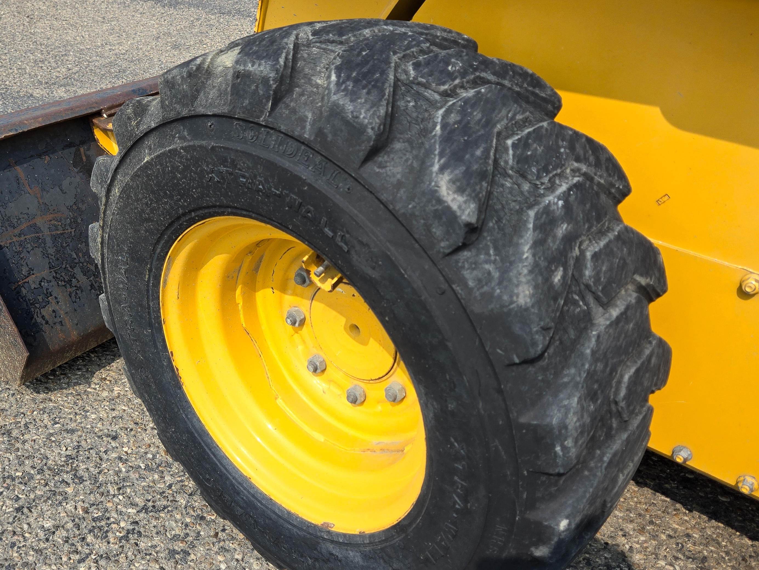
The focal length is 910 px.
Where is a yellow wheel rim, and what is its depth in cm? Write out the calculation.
Position in the image: (279, 383)
Endpoints: (186, 232), (395, 520)
Span in pixels = sqrt((395 - 186)**2 + (520 - 232)**2) = 356 px
Real span ~ 44.7 cm
Depth = focal length * real span / span in pixels = 910 * 44.7 / 356 = 114.3 cm
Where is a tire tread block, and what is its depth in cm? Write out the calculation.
Position in the image: (525, 265)
Endpoints: (495, 358), (575, 179)
Span in pixels = sqrt((575 - 495)**2 + (358 - 179)**2) = 196 px
Real span ~ 17.8 cm
Depth = focal length * real span / span in pixels = 910 * 17.8 / 196 = 82.6 cm
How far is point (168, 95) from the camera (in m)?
0.979
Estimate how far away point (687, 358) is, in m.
1.011
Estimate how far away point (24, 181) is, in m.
1.327
